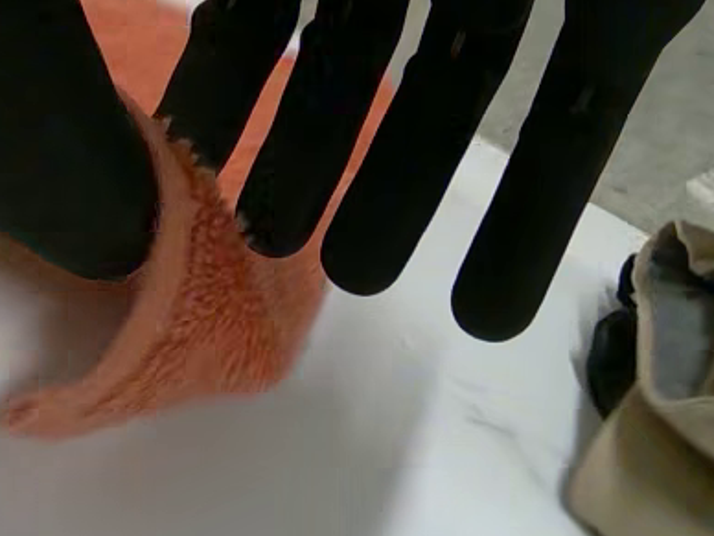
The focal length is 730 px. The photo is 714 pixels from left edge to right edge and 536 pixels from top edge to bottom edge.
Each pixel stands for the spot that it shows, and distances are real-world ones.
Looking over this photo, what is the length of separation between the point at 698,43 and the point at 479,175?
20.0 centimetres

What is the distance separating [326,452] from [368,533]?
24 mm

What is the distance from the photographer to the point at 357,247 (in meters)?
0.13

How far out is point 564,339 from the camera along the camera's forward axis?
0.31 metres

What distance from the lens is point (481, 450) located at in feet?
0.72

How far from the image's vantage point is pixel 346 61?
13.5 centimetres

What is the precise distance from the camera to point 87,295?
0.608 feet

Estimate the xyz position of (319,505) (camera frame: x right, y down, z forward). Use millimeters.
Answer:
(-9, 58, 174)

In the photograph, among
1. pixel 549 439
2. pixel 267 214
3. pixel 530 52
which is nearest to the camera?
pixel 267 214

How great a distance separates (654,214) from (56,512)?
0.55 metres

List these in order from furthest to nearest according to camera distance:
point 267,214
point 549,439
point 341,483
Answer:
point 549,439 > point 341,483 > point 267,214

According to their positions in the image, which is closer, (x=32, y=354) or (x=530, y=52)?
(x=32, y=354)

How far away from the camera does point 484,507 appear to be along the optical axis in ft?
0.66

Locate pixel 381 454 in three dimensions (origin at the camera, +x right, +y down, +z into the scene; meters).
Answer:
(0.007, 0.051, 0.198)

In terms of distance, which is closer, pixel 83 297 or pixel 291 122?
pixel 291 122

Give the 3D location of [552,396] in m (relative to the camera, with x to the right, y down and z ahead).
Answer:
(0.068, 0.045, 0.261)

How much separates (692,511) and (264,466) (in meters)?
0.11

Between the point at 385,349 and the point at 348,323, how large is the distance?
14 mm

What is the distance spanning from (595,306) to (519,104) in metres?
0.26

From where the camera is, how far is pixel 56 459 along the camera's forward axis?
148 mm

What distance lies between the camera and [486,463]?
0.708 ft

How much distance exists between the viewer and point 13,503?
0.446ft

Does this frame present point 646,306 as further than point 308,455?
Yes
